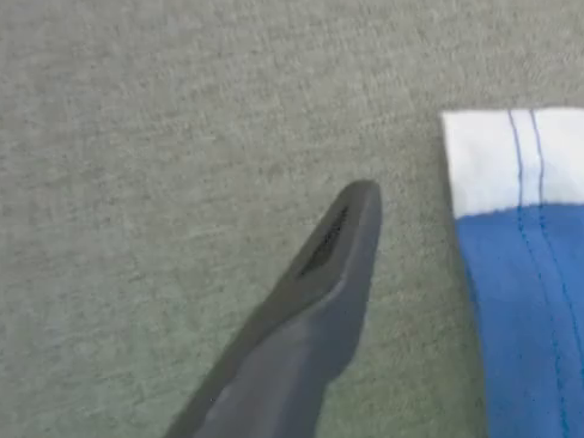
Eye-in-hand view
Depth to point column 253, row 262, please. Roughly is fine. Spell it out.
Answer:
fourteen centimetres
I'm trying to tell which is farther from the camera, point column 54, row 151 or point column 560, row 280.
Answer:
point column 54, row 151
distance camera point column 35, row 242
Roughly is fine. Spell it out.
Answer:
fourteen centimetres
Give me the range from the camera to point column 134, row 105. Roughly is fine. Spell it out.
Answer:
fifteen centimetres
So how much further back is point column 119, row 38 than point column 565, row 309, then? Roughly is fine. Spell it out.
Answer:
three centimetres
